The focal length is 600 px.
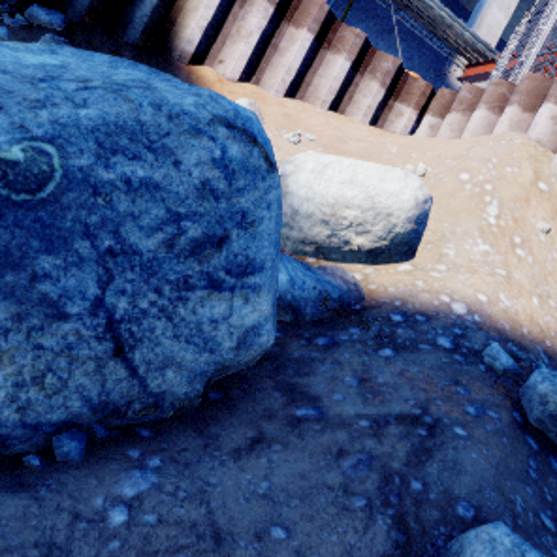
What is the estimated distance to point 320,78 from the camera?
668 centimetres

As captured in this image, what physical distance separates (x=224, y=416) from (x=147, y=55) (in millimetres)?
4942

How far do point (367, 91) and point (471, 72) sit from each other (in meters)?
9.82

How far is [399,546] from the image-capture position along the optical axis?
1522 millimetres

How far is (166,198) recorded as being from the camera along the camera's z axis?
1.66m

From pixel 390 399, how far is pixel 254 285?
0.68 meters

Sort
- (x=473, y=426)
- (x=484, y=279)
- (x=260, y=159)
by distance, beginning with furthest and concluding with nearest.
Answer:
1. (x=484, y=279)
2. (x=473, y=426)
3. (x=260, y=159)

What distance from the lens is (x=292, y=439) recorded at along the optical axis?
72.9 inches

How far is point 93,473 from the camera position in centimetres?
157

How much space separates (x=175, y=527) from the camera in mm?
1469

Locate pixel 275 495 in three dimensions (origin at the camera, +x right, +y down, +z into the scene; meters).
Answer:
(0.00, 0.59, 1.61)

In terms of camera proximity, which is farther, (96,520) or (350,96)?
(350,96)

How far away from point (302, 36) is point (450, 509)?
578 centimetres

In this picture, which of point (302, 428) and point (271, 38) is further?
point (271, 38)

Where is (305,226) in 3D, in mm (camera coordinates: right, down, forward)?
(165, -281, 3330)

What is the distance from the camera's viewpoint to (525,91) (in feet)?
17.8

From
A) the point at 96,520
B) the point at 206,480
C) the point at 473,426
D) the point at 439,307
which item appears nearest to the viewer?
the point at 96,520

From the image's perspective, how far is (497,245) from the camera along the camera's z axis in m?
3.67

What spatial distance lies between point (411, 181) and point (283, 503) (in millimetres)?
2071

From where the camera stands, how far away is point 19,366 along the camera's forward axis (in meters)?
1.54

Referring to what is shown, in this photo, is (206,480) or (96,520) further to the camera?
(206,480)

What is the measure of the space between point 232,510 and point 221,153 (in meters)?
0.96

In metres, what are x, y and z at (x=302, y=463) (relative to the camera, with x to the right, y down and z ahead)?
(0.08, 0.54, 1.75)
